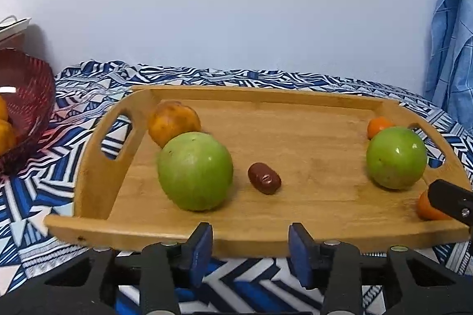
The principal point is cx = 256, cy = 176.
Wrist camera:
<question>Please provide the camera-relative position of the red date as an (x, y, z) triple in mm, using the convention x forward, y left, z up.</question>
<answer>(252, -10, -20)</answer>
